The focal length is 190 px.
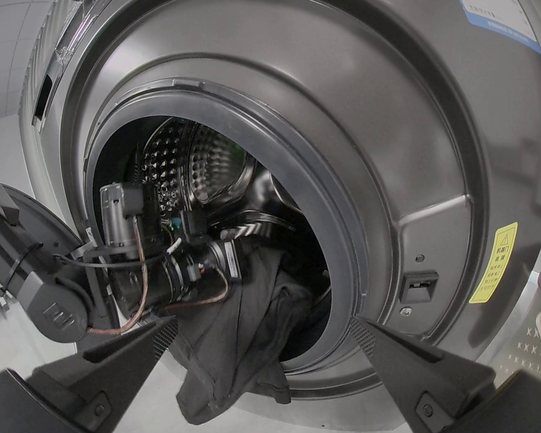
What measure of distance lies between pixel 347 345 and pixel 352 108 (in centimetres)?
16.3

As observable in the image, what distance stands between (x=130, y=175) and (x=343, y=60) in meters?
0.252

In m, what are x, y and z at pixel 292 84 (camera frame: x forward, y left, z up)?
(0.078, -0.011, 0.062)

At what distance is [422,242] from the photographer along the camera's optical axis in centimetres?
8.4

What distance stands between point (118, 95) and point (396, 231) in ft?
0.706

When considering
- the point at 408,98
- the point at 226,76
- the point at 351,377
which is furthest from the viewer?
the point at 351,377

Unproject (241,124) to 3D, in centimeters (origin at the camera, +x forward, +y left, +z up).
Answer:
(8.7, 1.4, 4.6)

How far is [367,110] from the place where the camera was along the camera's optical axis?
71 millimetres

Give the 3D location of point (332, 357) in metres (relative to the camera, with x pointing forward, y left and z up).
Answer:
(0.138, -0.058, -0.126)

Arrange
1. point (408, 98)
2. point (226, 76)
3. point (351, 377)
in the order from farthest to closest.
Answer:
point (351, 377)
point (226, 76)
point (408, 98)

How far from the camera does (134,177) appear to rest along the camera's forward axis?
205 millimetres

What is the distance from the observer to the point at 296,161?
0.285 ft

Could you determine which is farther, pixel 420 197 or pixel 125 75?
pixel 125 75

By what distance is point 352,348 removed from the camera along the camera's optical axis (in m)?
0.127

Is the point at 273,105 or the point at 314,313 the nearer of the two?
the point at 273,105

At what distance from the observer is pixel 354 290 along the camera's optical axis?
105 millimetres

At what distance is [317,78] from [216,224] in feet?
1.496

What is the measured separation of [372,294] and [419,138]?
9.1 cm

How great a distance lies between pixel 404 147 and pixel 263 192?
345 millimetres

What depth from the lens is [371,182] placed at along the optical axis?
0.085 meters

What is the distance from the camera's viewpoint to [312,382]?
0.169m

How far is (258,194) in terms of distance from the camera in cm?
41.5

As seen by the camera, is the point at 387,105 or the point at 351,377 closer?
the point at 387,105
